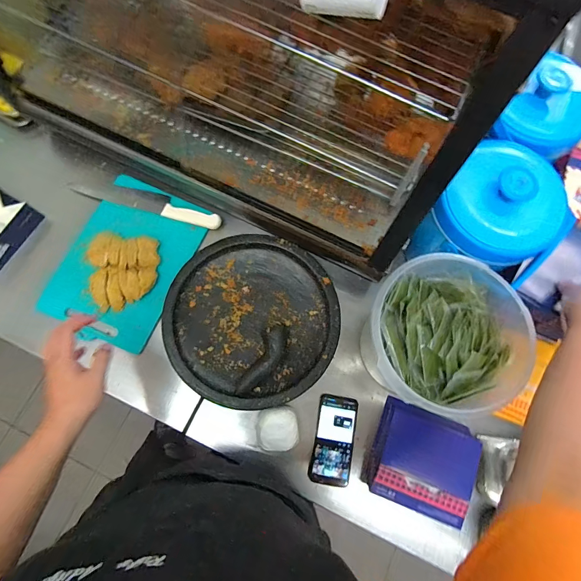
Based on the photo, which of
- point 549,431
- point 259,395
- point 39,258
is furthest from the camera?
point 39,258

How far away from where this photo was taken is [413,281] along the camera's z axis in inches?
24.96

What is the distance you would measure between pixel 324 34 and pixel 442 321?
50.5 cm

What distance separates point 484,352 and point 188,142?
68.5 cm

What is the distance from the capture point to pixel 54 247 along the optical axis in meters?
1.211

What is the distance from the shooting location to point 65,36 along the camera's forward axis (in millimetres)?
760

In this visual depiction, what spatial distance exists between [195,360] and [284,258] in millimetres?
278

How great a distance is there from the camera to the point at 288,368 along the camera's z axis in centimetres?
72.0

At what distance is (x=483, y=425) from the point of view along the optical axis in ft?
2.343

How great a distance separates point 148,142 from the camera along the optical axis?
0.736 meters

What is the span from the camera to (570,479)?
0.371 meters

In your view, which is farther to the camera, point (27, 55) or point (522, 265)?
point (27, 55)

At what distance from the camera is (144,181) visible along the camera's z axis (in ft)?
2.700

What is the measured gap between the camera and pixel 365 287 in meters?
0.801

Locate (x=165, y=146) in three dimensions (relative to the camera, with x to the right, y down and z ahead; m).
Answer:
(-0.252, -0.290, 0.729)

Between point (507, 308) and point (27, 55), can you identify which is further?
point (27, 55)

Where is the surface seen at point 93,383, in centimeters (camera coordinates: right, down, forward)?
(-27.9, 13.3, 51.4)

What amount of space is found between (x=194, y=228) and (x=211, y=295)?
0.174 m

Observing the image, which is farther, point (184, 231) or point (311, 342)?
point (184, 231)

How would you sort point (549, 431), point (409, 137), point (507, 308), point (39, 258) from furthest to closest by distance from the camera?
1. point (39, 258)
2. point (507, 308)
3. point (409, 137)
4. point (549, 431)

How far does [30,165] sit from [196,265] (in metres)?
0.564

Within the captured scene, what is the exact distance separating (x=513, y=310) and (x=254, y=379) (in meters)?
0.471

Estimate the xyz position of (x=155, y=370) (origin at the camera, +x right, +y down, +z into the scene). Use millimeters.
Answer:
(-296, 176, 793)
